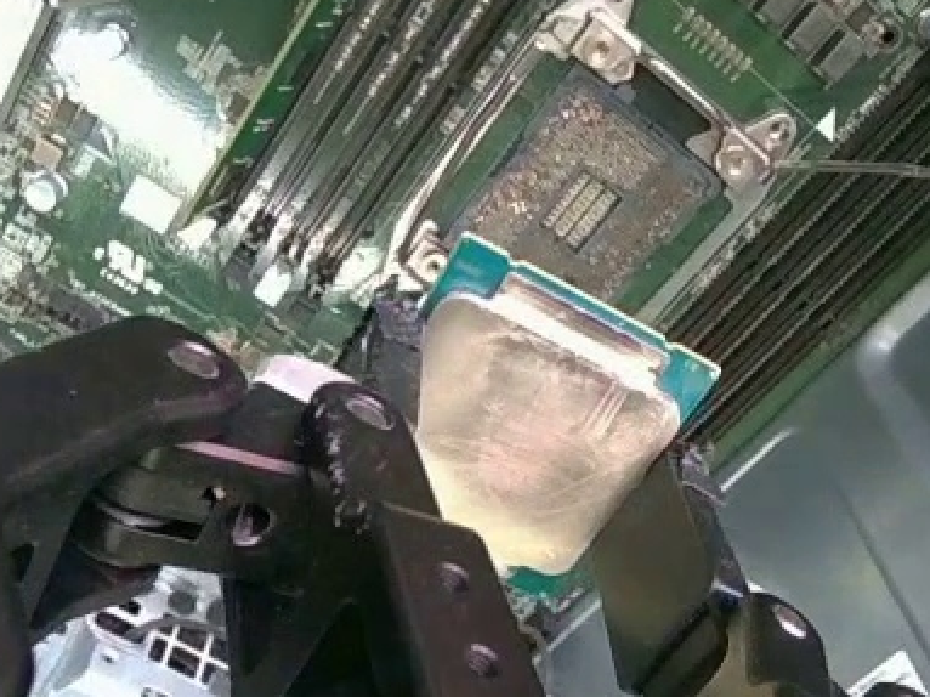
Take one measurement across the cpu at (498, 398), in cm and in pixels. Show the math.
Physical size ≈ 4.0 cm
Opposite edges: (420, 352), (637, 482)
Apparent size = sqrt((637 - 420)^2 + (482 - 352)^2) = 253 px
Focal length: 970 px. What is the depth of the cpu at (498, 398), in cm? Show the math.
Depth = focal length * physical size / apparent size = 970 * 4.0 / 253 = 15.3 cm
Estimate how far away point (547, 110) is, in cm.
24.3
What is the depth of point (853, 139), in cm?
25.0
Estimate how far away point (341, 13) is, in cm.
22.4
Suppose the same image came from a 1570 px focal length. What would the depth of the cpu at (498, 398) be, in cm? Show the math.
Depth = focal length * physical size / apparent size = 1570 * 4.0 / 253 = 24.8 cm
